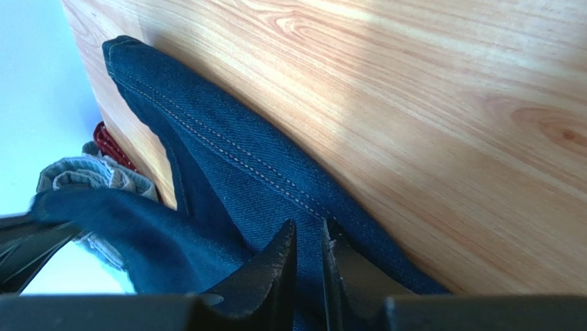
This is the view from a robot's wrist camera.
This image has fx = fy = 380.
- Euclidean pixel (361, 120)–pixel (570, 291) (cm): 6.8
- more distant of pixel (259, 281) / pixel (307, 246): pixel (307, 246)
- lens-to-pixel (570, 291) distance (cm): 8.0
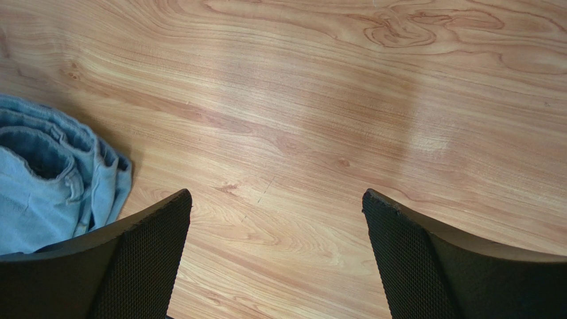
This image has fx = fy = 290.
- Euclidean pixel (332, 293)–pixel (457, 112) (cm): 19.4
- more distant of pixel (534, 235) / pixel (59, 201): pixel (59, 201)
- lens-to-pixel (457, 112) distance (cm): 19.7
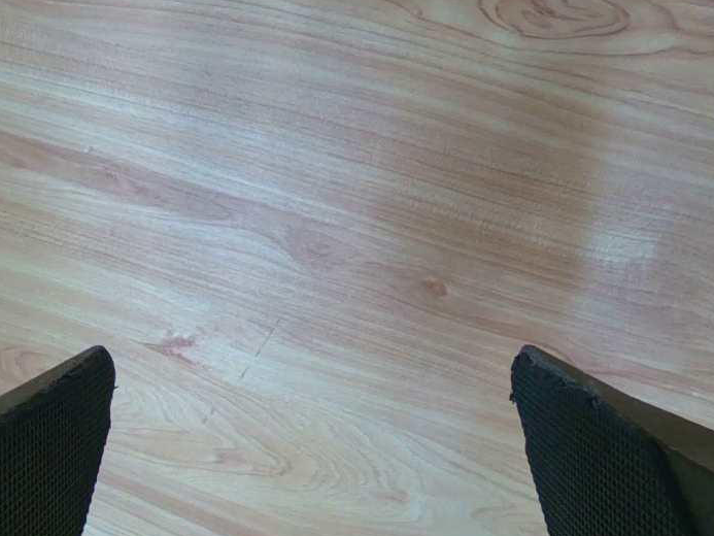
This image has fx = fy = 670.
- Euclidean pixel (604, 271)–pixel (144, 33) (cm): 18.6
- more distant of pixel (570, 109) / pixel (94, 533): pixel (94, 533)
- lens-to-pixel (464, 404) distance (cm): 25.6
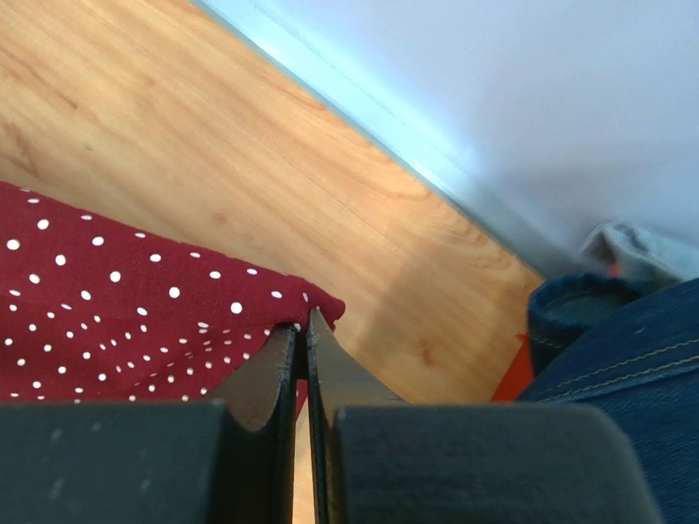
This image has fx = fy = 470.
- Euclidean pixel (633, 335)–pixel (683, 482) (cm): 4.7
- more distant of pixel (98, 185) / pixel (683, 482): pixel (98, 185)
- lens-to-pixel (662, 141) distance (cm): 23.0
